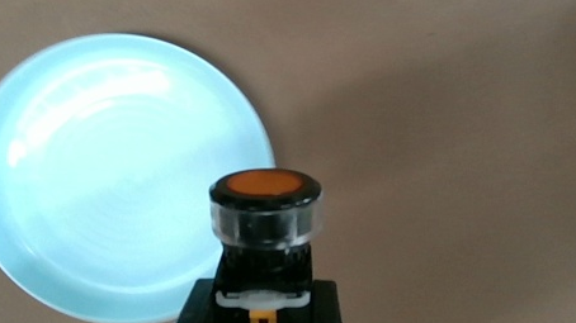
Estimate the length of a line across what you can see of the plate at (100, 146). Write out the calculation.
Actual size ≈ 18.2 cm
Opposite edges: (37, 298), (176, 47)
Size in the image = √((176 − 37)² + (298 − 47)²) = 287 px
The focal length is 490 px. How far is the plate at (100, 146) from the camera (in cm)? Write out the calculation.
Depth = focal length × actual size / size in the image = 490 × 18.2 / 287 = 31.1 cm
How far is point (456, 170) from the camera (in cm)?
34.9
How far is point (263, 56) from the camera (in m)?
0.32
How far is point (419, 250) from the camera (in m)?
0.36
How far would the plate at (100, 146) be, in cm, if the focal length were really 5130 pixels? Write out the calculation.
Depth = focal length × actual size / size in the image = 5130 × 18.2 / 287 = 325.3 cm
